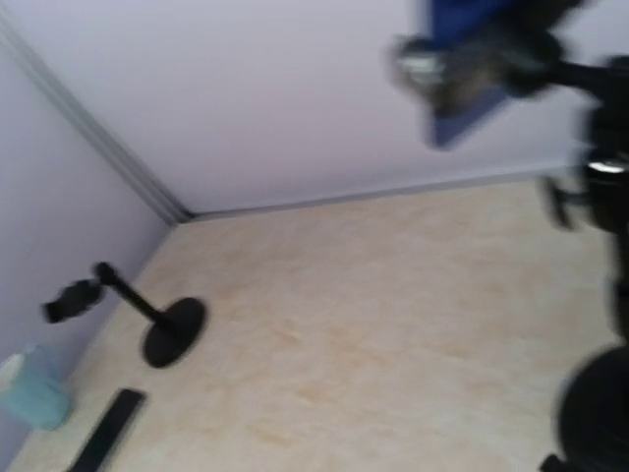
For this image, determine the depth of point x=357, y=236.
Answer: Roughly 24.0in from the viewpoint.
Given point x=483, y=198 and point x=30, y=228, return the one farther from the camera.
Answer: Point x=30, y=228 is further away.
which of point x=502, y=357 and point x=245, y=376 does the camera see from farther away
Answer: Point x=245, y=376 sits farther back.
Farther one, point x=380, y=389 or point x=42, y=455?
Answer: Point x=42, y=455.
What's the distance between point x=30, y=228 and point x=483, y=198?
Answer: It comes to 28.5in.
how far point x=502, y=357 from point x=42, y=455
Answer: Close to 26.0in.
